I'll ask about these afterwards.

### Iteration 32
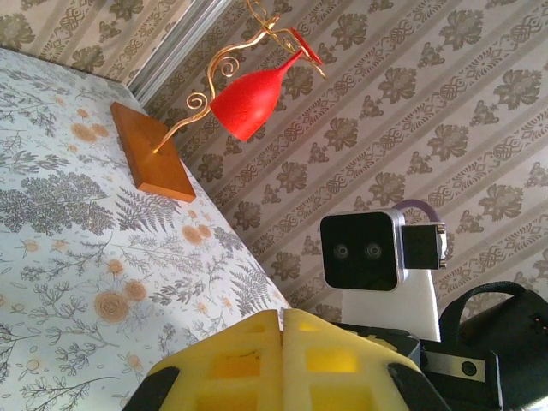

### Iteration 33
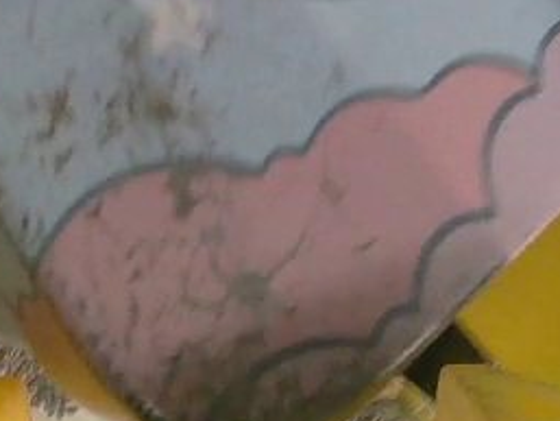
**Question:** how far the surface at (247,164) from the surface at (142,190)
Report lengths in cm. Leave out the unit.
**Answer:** 1

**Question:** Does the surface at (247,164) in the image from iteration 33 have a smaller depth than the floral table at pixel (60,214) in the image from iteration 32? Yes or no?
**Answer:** yes

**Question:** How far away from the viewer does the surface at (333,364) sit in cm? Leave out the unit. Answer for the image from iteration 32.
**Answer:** 7

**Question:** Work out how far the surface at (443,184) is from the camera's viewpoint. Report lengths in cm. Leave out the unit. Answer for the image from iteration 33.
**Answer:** 8

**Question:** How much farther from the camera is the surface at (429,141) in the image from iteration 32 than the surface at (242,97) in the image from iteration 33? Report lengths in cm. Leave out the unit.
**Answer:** 54

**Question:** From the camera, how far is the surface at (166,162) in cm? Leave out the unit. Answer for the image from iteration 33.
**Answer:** 7

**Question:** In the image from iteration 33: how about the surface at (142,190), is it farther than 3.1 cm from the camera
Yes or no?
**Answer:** yes

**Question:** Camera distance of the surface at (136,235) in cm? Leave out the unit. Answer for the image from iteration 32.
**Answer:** 48

